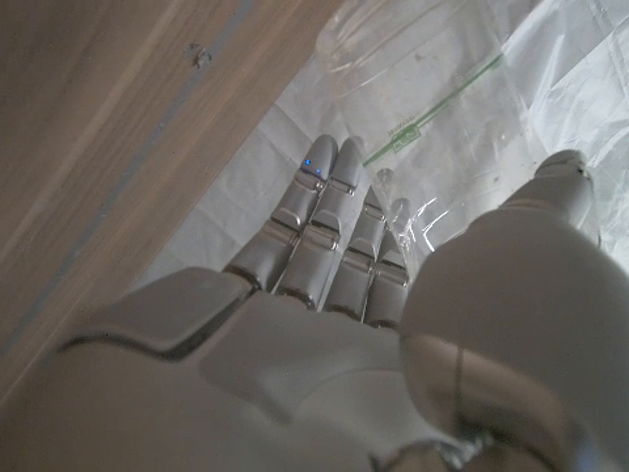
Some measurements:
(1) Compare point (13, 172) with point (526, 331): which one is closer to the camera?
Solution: Point (526, 331)
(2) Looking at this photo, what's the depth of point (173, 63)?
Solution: ~0.292 m
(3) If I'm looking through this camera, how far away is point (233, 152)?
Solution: ~0.603 m
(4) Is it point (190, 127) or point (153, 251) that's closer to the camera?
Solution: Point (190, 127)
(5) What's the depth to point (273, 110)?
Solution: ~0.581 m
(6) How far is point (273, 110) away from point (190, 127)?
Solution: ~0.219 m
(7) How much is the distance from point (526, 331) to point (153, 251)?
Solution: ~0.677 m
